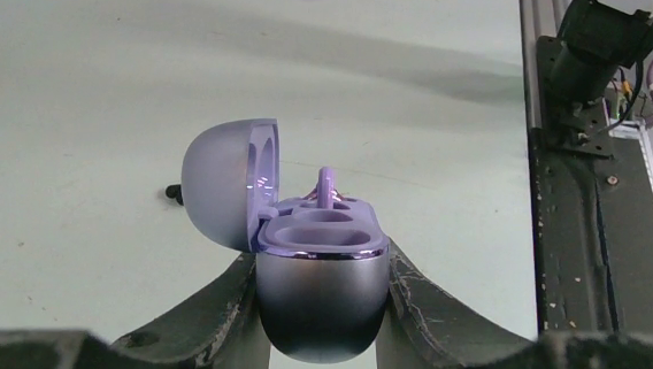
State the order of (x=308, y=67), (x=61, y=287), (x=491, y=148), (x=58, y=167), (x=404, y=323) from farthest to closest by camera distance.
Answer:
(x=308, y=67)
(x=491, y=148)
(x=58, y=167)
(x=61, y=287)
(x=404, y=323)

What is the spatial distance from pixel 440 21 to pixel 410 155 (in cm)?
24.9

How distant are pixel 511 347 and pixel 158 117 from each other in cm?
52.1

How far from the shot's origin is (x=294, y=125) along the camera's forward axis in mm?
538

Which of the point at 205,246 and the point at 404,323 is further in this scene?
the point at 205,246

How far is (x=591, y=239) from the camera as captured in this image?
46.0cm

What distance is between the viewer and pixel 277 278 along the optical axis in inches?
3.76

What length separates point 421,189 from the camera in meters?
0.494

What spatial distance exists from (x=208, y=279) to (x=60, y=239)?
0.142 meters

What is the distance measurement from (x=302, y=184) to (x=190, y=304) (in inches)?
15.59

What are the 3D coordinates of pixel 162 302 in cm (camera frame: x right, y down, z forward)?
(-13.6, 9.8, 41.1)

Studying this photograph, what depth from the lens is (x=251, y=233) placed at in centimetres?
10.0

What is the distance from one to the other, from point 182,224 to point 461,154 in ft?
0.960

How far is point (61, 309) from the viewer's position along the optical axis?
0.404 meters

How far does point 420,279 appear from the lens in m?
0.108

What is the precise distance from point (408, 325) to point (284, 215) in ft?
0.124

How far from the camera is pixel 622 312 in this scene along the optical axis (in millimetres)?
416

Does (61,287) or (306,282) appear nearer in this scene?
(306,282)

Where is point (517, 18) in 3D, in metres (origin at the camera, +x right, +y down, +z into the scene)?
(0.264, -0.228, 0.677)

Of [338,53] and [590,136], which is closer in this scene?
[590,136]

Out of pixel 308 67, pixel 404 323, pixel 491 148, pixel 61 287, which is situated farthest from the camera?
pixel 308 67

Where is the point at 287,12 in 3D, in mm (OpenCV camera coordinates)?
(-51, -231, 664)

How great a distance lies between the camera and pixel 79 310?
0.404 m
